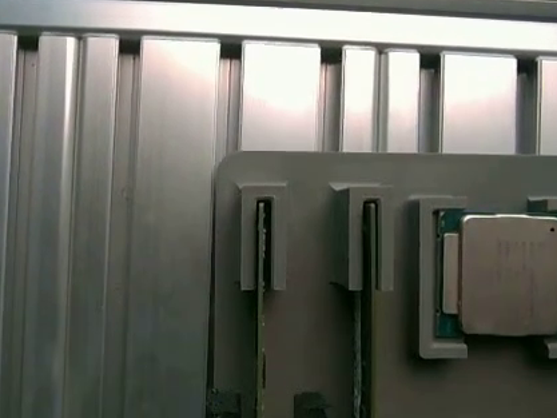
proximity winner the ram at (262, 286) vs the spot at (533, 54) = the ram at (262, 286)
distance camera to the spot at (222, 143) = 206 millimeters
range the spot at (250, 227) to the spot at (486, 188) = 95 millimeters
